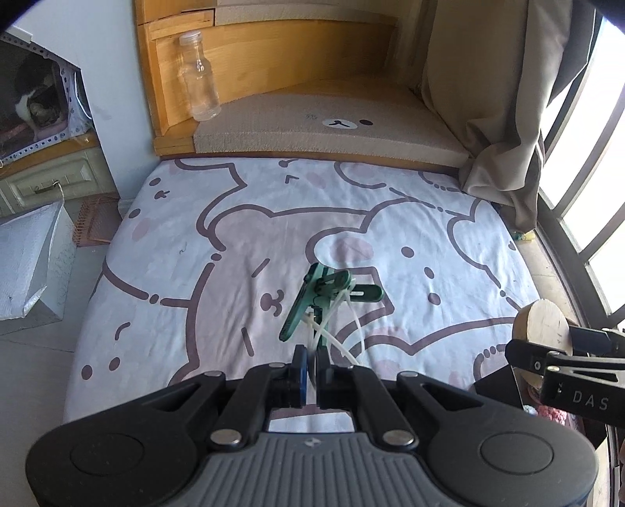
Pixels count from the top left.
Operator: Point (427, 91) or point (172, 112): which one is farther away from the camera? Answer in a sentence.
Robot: Depth comparison of point (427, 91) and point (172, 112): the farther is point (427, 91).
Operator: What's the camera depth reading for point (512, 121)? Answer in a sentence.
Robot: The depth of point (512, 121) is 42.2 cm.
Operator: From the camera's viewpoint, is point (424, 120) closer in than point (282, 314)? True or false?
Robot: false
